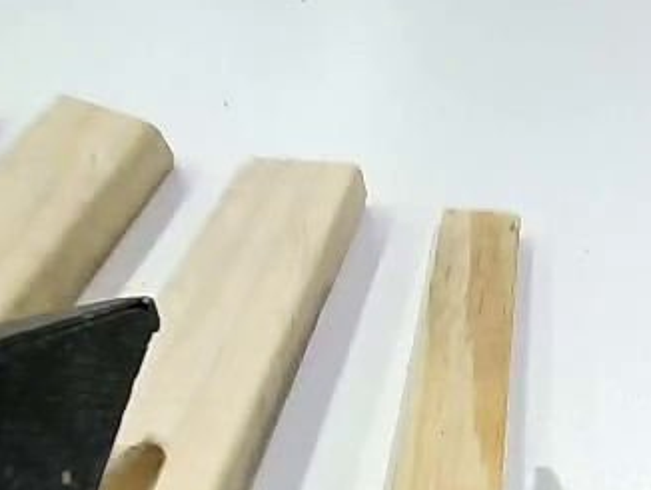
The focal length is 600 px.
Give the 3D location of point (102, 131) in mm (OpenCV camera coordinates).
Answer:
(-67, -35, 205)

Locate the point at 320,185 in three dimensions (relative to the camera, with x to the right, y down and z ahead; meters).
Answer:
(-0.001, -0.017, 0.181)

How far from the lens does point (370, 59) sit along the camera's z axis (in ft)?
0.85

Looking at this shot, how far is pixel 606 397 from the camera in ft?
0.48

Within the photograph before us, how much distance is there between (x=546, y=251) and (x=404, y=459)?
0.280 feet

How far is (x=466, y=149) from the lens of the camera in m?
0.22

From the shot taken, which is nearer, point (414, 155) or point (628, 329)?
point (628, 329)

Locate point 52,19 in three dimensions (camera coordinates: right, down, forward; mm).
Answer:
(-116, -97, 297)

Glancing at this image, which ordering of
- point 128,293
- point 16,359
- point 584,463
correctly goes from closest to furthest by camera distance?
1. point 16,359
2. point 584,463
3. point 128,293

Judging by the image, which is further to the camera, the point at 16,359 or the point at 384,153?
the point at 384,153

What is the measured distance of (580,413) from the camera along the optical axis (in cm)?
14.5

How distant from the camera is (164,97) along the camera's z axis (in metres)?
0.25

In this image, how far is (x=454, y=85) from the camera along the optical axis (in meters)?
0.24

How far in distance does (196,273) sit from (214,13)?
0.553 feet

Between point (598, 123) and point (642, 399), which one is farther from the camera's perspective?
point (598, 123)

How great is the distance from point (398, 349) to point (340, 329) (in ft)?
0.06

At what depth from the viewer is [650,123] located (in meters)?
0.21

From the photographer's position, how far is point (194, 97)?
250 mm

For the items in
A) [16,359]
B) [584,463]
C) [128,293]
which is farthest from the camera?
[128,293]

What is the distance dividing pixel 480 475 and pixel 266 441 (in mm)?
52

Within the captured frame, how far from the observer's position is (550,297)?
6.71 inches

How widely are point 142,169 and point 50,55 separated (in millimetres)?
106

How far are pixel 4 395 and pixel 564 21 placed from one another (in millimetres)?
265
